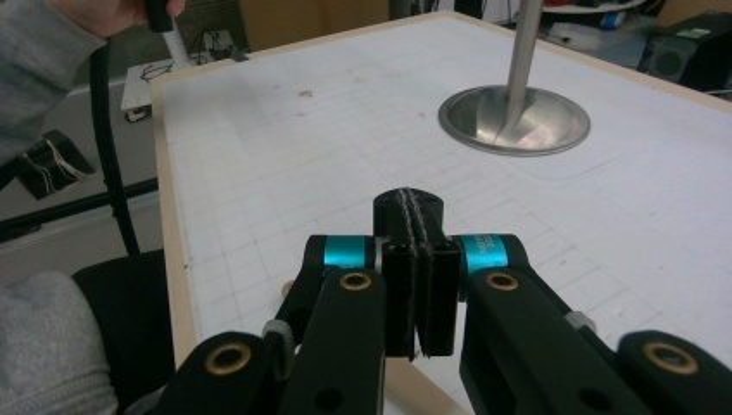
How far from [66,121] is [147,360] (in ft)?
6.908

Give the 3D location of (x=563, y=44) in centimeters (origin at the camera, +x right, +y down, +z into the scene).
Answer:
(121.6, -99.9, 229.0)

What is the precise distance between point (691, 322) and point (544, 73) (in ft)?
1.141

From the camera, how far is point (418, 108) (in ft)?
1.376

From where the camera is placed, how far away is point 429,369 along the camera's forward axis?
0.196 metres

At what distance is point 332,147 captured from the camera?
36.8cm

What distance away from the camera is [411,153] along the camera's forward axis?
0.350m

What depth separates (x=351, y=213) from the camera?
11.53 inches

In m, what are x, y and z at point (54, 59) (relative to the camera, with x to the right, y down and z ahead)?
(-0.292, -0.138, 0.350)

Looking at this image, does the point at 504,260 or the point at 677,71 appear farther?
the point at 677,71

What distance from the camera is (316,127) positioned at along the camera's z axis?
1.324 ft

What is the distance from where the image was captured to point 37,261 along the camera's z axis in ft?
3.741

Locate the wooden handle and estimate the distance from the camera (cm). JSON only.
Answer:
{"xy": [411, 383], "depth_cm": 19.1}

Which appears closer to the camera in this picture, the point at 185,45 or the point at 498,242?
the point at 498,242

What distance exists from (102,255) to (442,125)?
47.05 inches

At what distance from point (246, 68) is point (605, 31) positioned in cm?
272.5

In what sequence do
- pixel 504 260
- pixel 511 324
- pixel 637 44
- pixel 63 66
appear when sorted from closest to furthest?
pixel 511 324 → pixel 504 260 → pixel 63 66 → pixel 637 44

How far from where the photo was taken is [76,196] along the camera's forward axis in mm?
1395
